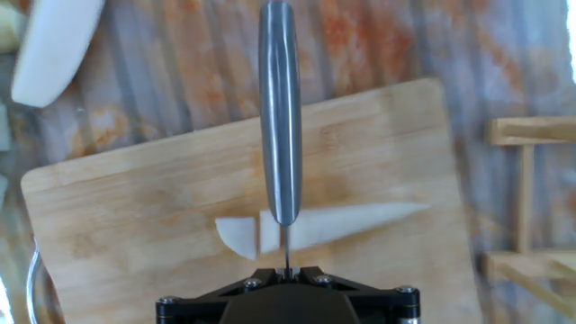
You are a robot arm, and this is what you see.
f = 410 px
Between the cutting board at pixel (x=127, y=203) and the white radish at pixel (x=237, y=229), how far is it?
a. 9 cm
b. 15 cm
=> a.
